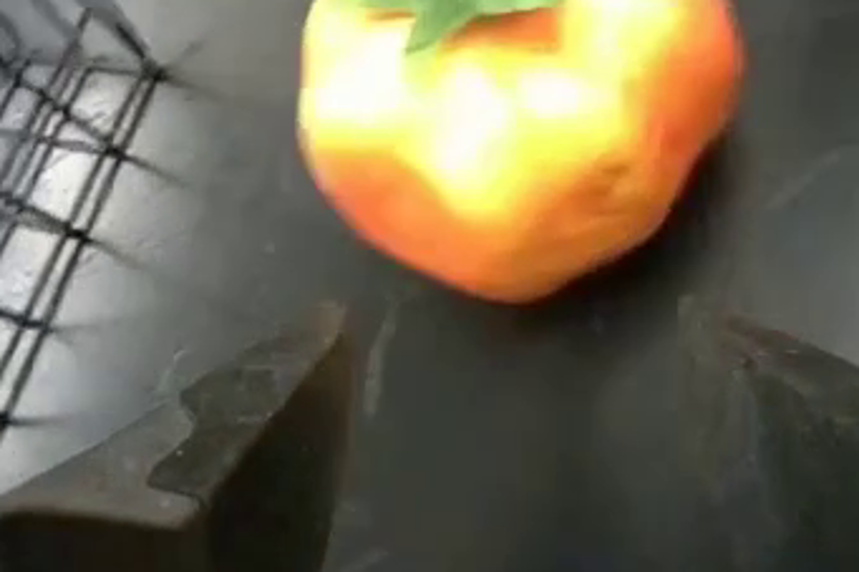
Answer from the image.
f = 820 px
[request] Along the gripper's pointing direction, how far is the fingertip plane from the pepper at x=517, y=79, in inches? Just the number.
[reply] 1.0
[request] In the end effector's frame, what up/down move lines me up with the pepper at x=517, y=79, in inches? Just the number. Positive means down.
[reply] -1.1
